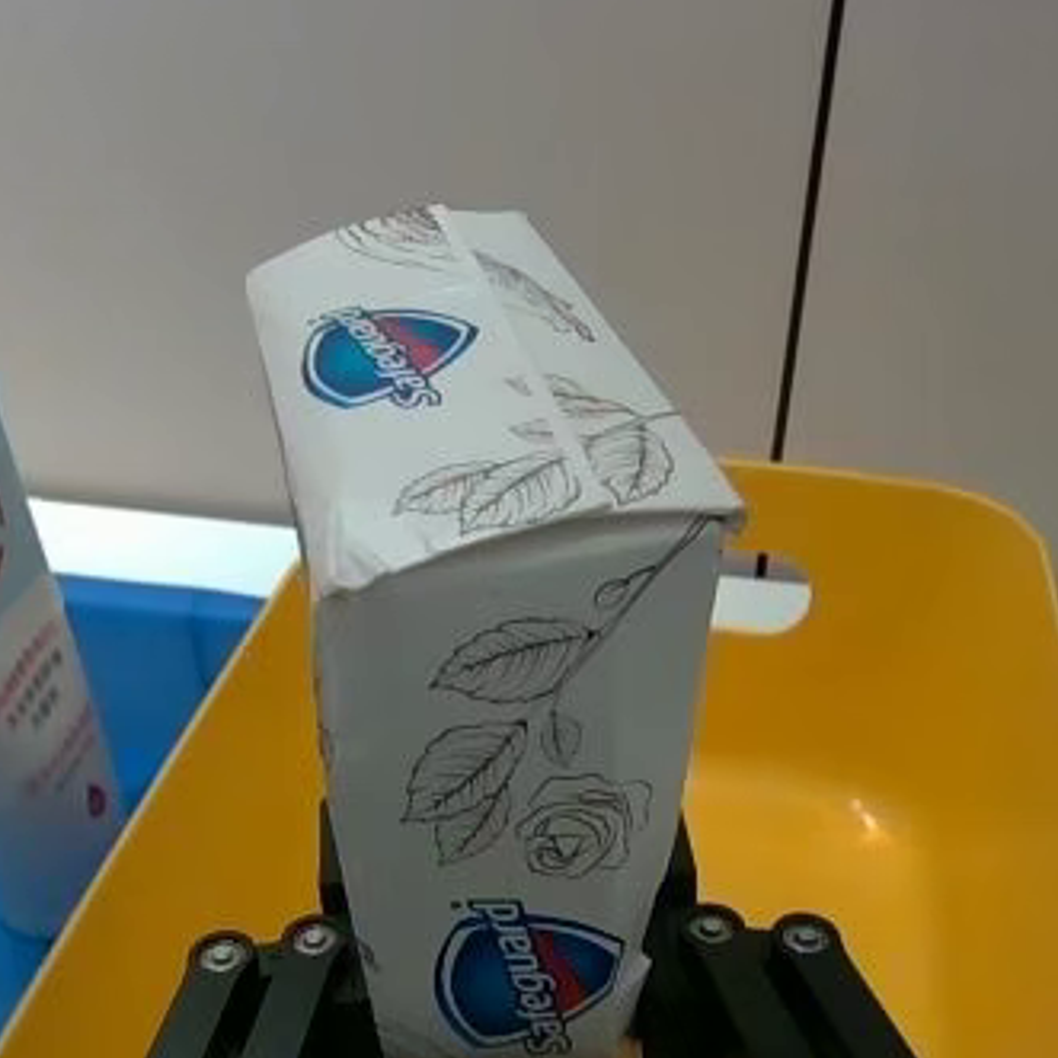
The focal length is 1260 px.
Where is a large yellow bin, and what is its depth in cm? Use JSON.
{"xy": [886, 759], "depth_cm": 39.9}
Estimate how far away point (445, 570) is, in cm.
10.1
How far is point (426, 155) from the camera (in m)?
0.457
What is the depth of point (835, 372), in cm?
47.6
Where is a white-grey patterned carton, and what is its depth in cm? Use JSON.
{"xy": [509, 509], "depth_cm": 10.3}
